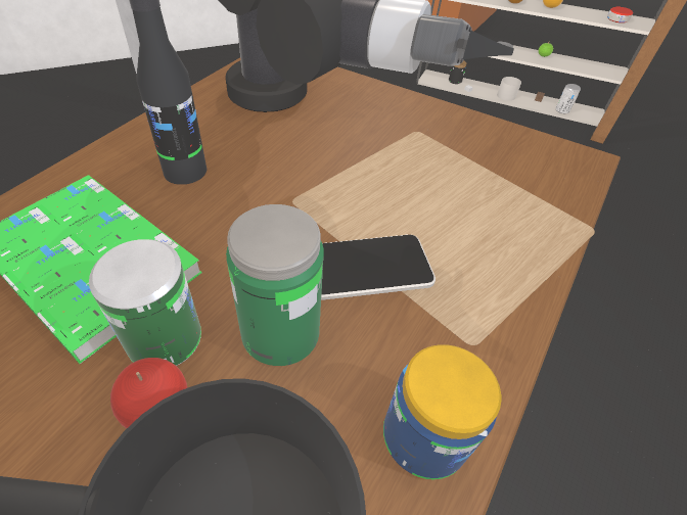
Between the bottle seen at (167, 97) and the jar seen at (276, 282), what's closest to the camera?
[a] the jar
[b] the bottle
[a]
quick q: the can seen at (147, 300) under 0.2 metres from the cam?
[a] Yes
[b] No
[b]
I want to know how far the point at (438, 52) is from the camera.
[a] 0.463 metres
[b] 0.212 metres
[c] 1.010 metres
[a]
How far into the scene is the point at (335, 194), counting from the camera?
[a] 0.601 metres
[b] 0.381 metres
[a]
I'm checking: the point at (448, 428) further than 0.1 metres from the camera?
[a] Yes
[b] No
[a]
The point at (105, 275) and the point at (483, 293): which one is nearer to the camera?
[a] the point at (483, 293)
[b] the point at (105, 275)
[b]
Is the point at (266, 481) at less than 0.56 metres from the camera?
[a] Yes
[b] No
[a]
